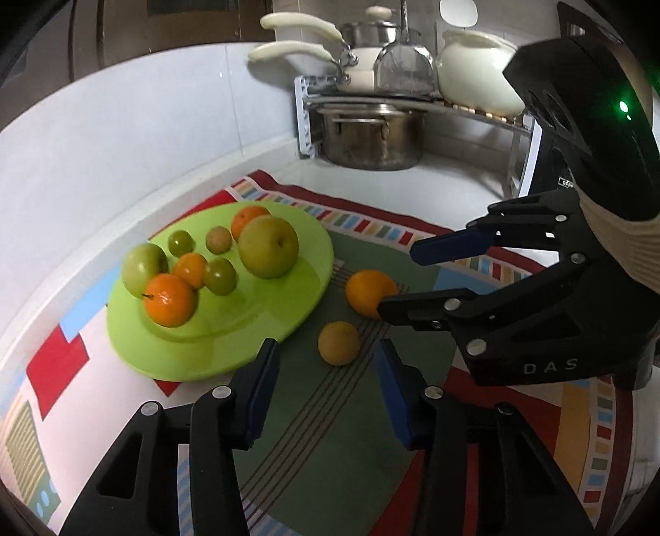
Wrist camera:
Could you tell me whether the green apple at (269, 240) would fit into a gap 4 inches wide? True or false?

true

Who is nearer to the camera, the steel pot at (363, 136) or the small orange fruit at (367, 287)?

small orange fruit

